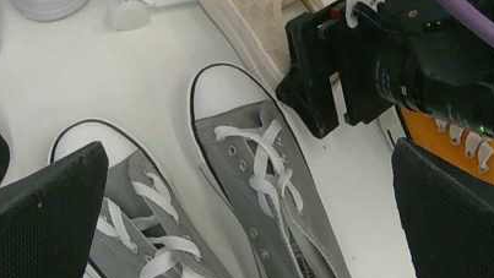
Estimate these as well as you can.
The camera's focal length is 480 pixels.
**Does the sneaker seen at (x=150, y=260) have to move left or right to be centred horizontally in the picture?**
Right

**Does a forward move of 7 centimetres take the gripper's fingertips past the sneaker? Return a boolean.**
True

